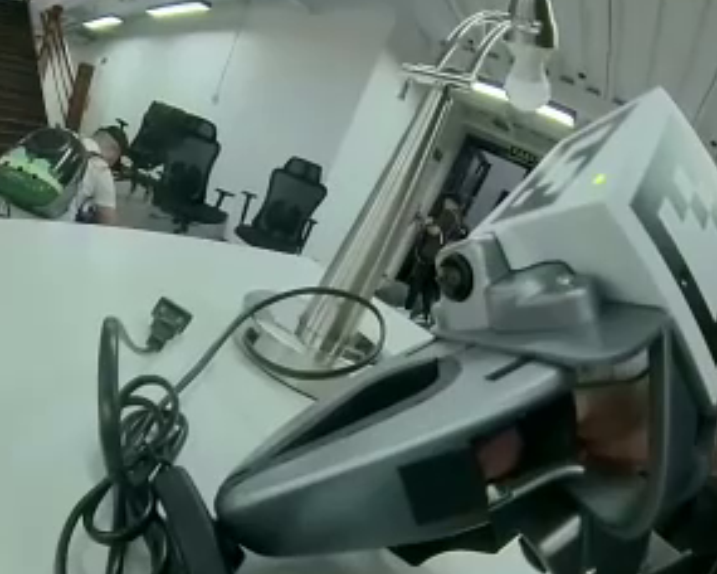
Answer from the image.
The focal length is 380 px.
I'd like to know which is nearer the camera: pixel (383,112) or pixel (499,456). pixel (499,456)
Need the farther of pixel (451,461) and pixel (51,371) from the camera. pixel (51,371)
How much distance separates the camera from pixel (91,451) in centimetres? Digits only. 11.9
